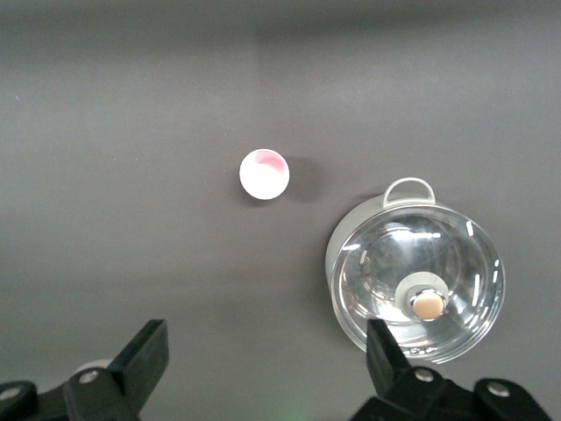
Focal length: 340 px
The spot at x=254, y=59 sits 0.573 m from the camera.
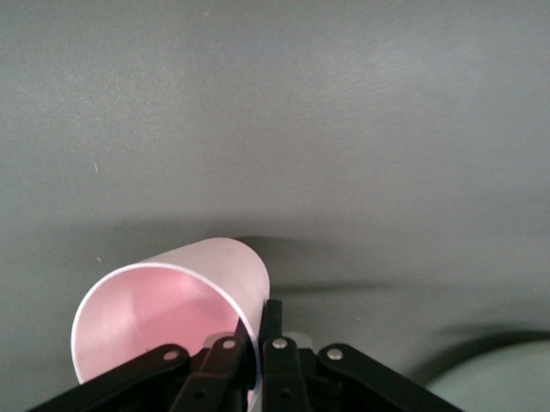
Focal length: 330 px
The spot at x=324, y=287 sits 0.219 m from the camera.
